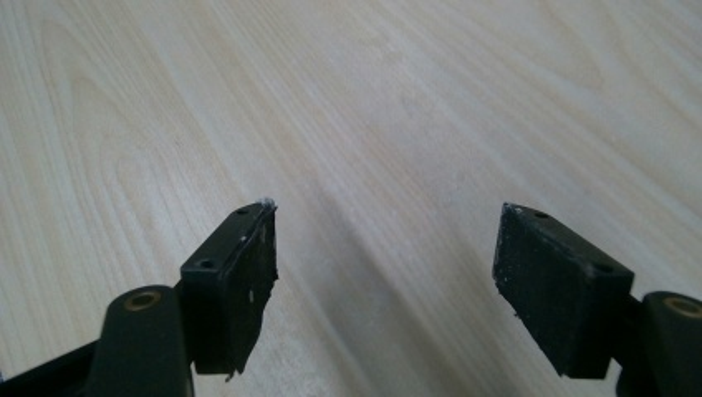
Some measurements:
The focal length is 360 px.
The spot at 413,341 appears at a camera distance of 4.6 in.
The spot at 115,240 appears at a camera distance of 5.5 in.
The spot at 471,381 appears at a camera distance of 4.4 in.
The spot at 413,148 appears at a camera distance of 5.3 in.
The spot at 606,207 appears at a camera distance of 4.7 in.
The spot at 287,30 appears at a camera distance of 6.2 in.
